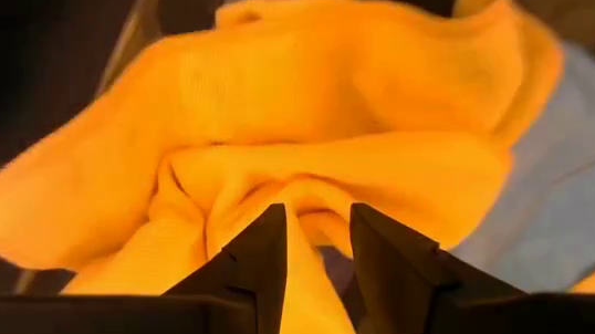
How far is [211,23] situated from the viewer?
0.201m

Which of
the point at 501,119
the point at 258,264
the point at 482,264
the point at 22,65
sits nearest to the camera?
the point at 258,264

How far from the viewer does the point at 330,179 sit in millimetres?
141

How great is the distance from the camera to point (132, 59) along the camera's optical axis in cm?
20.1

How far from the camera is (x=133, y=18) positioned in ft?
0.644

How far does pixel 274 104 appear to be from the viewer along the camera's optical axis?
148mm

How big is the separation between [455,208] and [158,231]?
12.5 centimetres

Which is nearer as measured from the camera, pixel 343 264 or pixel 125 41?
pixel 125 41

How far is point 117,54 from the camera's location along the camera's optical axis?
0.199m

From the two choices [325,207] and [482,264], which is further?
[482,264]

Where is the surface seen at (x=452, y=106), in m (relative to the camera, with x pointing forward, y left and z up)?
(0.144, -0.061, 0.024)

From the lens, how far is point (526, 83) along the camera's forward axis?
0.143 metres

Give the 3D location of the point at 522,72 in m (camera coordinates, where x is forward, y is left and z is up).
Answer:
(0.140, -0.087, 0.037)

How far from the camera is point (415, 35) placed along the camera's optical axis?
14.0 centimetres

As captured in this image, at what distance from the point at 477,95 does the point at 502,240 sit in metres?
0.129

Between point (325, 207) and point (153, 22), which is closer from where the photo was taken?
point (325, 207)

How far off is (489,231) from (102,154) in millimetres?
219

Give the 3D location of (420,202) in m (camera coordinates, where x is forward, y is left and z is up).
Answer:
(0.144, -0.049, -0.014)

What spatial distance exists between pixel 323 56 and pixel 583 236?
0.701 feet

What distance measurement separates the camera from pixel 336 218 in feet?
0.477

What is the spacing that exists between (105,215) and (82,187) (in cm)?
1.9

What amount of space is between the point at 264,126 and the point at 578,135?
200mm

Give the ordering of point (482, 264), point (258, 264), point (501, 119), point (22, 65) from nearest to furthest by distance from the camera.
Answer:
1. point (258, 264)
2. point (501, 119)
3. point (22, 65)
4. point (482, 264)
